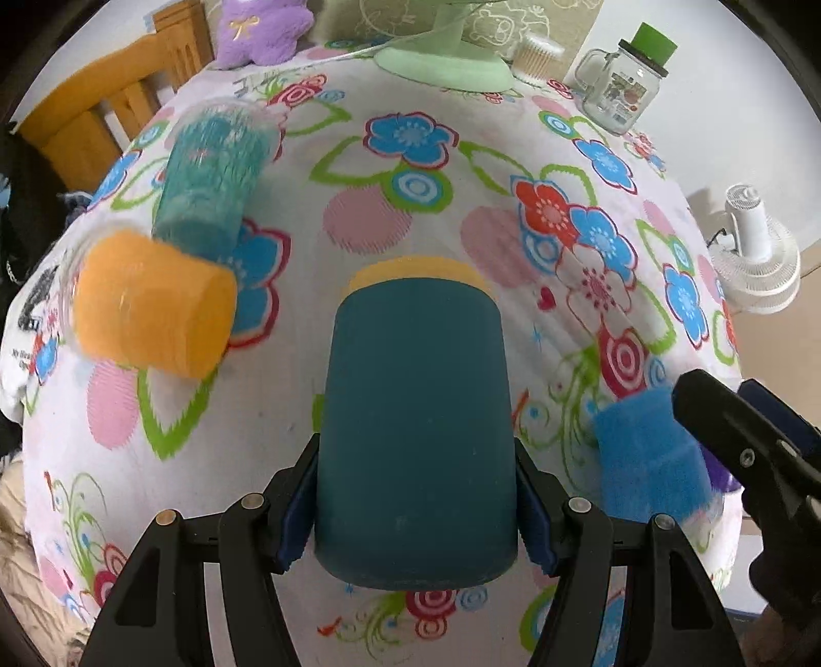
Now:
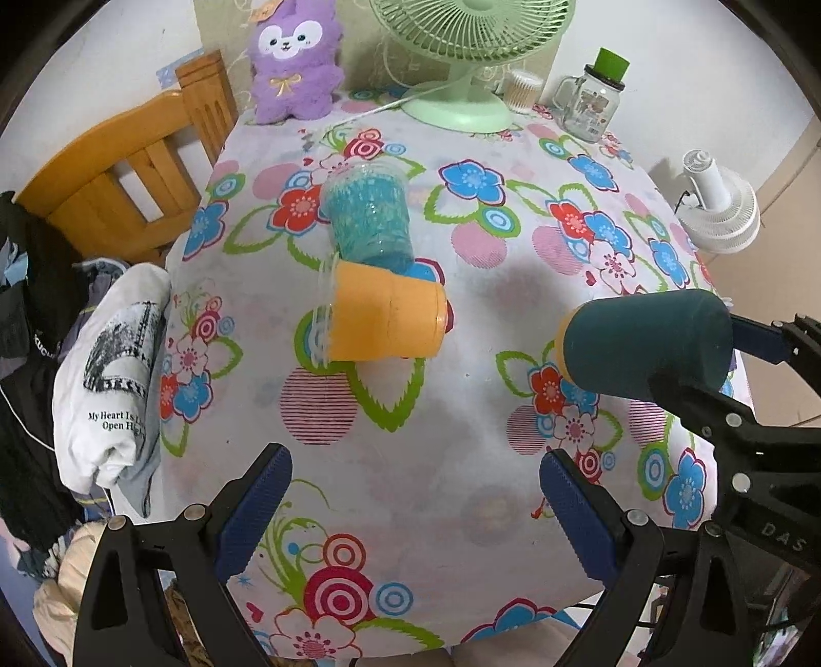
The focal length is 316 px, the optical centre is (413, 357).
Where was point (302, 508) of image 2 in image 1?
[89, 505]
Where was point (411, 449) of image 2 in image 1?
[176, 489]
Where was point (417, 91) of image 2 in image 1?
[396, 39]
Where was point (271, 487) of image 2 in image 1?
on the gripper
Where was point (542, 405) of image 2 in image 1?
hidden
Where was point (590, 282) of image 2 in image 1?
[544, 306]
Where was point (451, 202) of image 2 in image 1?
[359, 159]
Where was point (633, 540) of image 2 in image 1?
on the gripper
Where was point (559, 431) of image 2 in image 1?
hidden
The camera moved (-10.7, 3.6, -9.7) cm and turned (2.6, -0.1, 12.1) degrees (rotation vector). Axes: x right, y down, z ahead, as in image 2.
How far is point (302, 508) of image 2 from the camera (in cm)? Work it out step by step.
Same point in image 1: (89, 505)
Lens distortion: too large to triangulate
Depth by eye ≈ 19.3 cm
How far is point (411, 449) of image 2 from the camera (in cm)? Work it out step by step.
Same point in image 1: (176, 489)
Lens distortion: too large to triangulate
Depth by eye ≈ 21.5 cm
